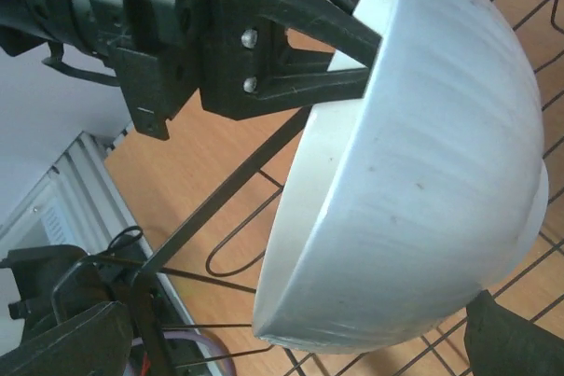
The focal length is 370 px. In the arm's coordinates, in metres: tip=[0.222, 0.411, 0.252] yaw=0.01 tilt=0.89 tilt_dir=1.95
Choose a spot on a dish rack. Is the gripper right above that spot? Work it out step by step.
Dish rack: pixel (552, 288)
Where the gripper would land: (298, 323)
Error right in the picture ≈ 0.098 m
Error up in the picture ≈ 0.027 m
Picture right, in the arm's axes = (cos(yaw), sin(yaw)) = (cos(0.01), sin(0.01)) = (1.000, 0.010)
Picture up, in the arm's axes = (-sin(yaw), cos(yaw)) = (-0.010, 1.000)
Move = error right × picture right + error up × picture up = 0.098 × (1.000, 0.010) + 0.027 × (-0.010, 1.000) = (0.098, 0.028) m
New position = tip + move = (0.222, 0.411) + (0.098, 0.028) = (0.320, 0.439) m
Length of the move = √(0.098² + 0.028²) = 0.102 m
Lined up (within 0.02 m)? 0.102 ≥ 0.02, so no
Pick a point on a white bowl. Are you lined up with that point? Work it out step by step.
White bowl: pixel (413, 204)
Where the gripper would land: (298, 323)
Error right in the picture ≈ 0.034 m
Error up in the picture ≈ 0.022 m
Picture right, in the arm's axes = (cos(yaw), sin(yaw)) = (cos(0.01), sin(0.01)) = (1.000, 0.010)
Picture up, in the arm's axes = (-sin(yaw), cos(yaw)) = (-0.010, 1.000)
Move = error right × picture right + error up × picture up = 0.034 × (1.000, 0.010) + 0.022 × (-0.010, 1.000) = (0.034, 0.022) m
New position = tip + move = (0.222, 0.411) + (0.034, 0.022) = (0.256, 0.433) m
Length of the move = √(0.034² + 0.022²) = 0.040 m
Lined up (within 0.02 m)? 0.040 ≥ 0.02, so no
